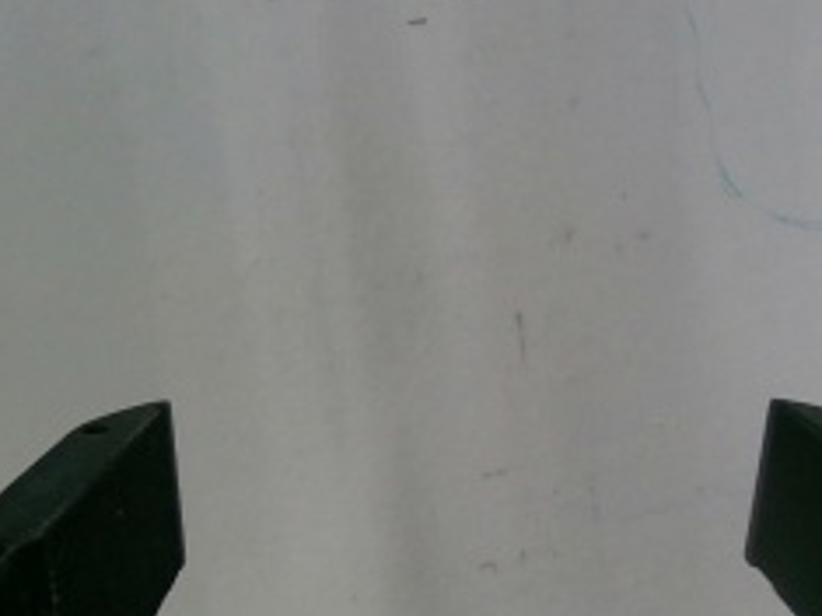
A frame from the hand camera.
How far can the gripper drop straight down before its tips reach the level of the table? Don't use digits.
ten centimetres
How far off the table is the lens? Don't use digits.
twenty-one centimetres
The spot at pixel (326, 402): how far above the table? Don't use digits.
zero centimetres
